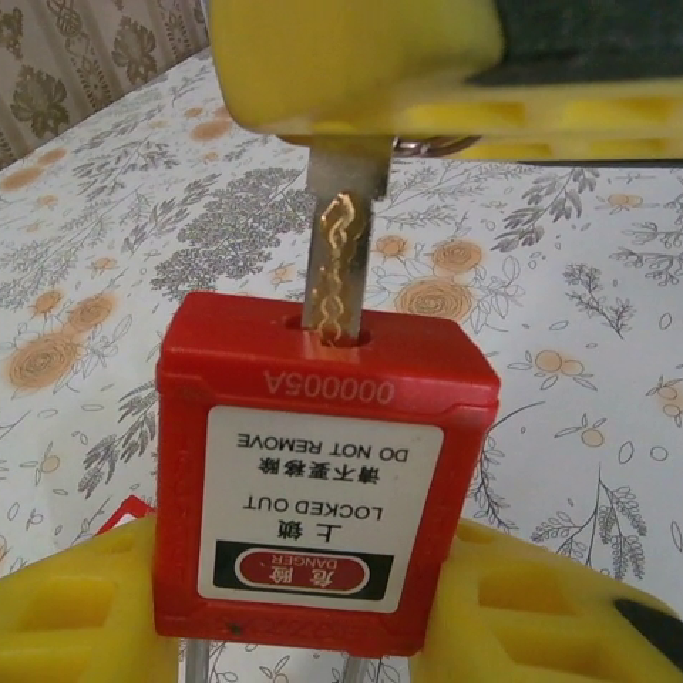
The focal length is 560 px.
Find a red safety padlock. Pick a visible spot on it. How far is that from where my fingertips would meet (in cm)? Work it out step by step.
Where the fingertips would meet: pixel (290, 545), depth ≈ 9.4 cm
Red safety padlock: pixel (318, 463), depth ≈ 6.4 cm
Forward = object depth − fingertip depth = 6.4 − 9.4 = -3.0 cm
Right of the fingertips ≈ 0.3 cm
Down from the fingertips ≈ -2.0 cm
Total distance = √(forward² + right² + down²) = √((-3.0)² + 0.3² + (-2.0)²) = 3.6 cm
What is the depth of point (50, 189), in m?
0.48
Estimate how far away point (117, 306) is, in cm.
34.0
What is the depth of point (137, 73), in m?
0.67
